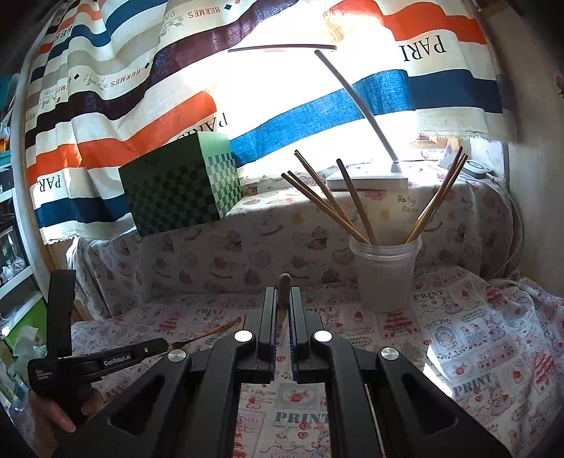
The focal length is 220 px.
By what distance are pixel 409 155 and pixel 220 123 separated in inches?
15.86

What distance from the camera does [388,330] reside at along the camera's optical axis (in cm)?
22.9

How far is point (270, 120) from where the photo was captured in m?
0.37

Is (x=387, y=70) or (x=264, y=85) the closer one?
(x=387, y=70)

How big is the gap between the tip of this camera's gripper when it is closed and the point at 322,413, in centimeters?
13.4

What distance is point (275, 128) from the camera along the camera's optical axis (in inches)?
14.61

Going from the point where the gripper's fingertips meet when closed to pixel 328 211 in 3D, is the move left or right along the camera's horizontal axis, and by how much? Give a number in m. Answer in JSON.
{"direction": "right", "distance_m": 0.052}

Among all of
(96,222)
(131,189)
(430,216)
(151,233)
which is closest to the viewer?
(430,216)

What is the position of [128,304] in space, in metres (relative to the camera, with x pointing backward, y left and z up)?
(-0.447, 0.407, -0.177)

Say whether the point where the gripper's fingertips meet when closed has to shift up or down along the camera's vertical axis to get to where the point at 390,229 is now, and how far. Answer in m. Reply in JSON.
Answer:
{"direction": "up", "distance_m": 0.050}

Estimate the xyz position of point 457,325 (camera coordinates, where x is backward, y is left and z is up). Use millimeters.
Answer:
(-190, -222, -111)

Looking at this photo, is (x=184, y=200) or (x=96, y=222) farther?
(x=96, y=222)

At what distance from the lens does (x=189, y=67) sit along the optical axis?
0.28m

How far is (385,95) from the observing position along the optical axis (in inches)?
9.05

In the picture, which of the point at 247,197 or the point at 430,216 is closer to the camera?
the point at 430,216

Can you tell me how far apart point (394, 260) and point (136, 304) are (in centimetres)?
55.3

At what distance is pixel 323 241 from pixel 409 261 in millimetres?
136

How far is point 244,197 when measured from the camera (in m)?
0.41

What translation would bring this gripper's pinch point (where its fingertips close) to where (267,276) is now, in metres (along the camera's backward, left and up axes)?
(-0.231, 0.026, -0.028)

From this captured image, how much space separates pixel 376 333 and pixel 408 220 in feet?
0.57

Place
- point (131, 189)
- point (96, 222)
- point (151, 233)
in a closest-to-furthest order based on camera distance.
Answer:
point (131, 189)
point (151, 233)
point (96, 222)

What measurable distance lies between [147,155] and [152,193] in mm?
62

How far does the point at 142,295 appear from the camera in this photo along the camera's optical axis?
0.40 metres

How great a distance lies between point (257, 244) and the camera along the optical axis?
0.34 meters

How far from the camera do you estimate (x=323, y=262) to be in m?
0.34

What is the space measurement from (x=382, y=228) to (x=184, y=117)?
42.0 centimetres

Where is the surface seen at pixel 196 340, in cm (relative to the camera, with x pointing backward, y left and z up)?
(-27.2, 12.4, -15.0)
